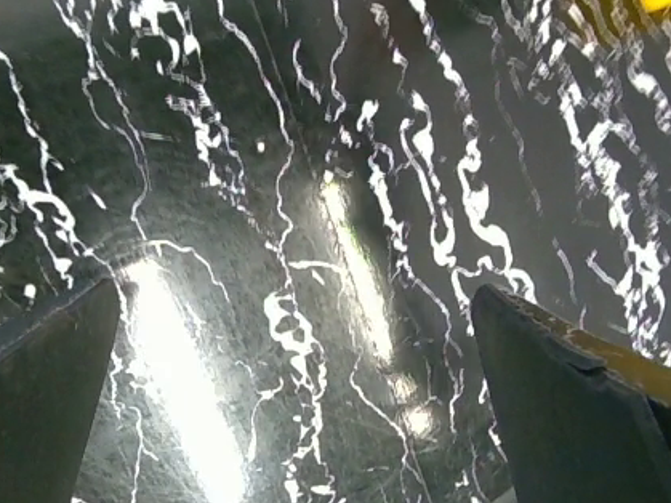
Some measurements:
1. Give me the depth of the spot at [657, 418]. Report lengths in m. Number only.
0.078
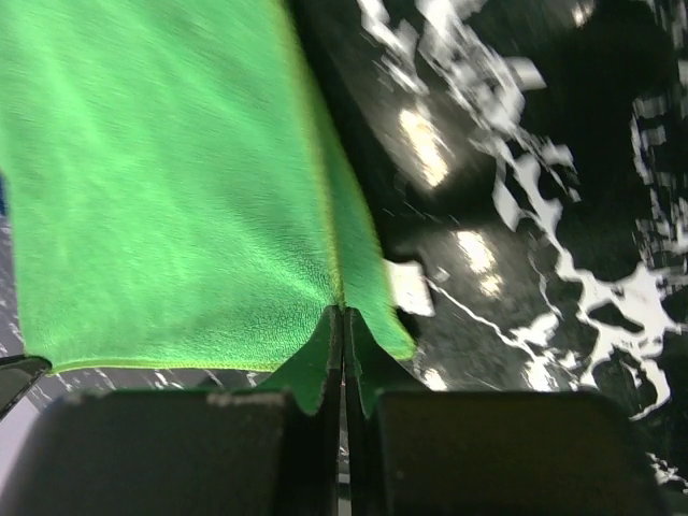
2. Give me the depth of the spot at [626, 100]. Report lengths in m. Number only.
0.114
